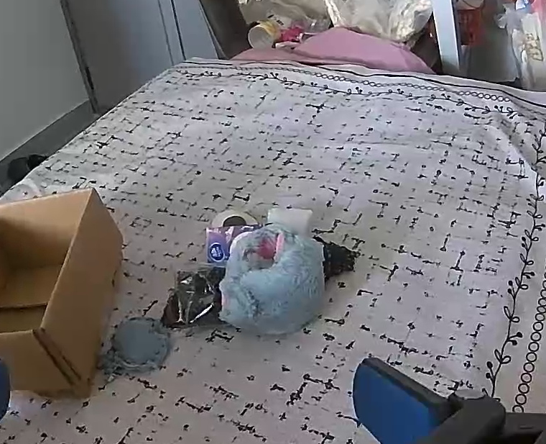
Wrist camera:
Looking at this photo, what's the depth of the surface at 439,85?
Approx. 0.795 metres.
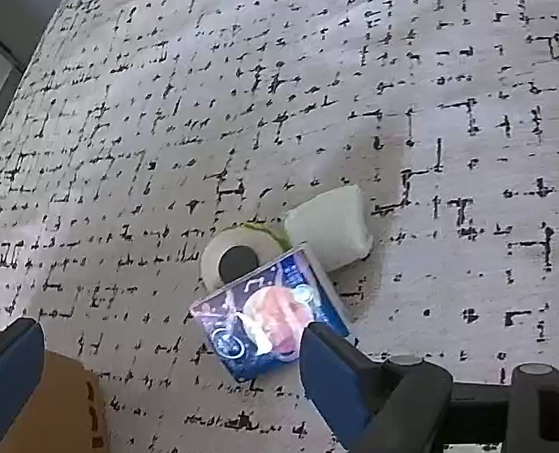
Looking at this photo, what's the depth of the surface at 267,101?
Approx. 0.446 metres.
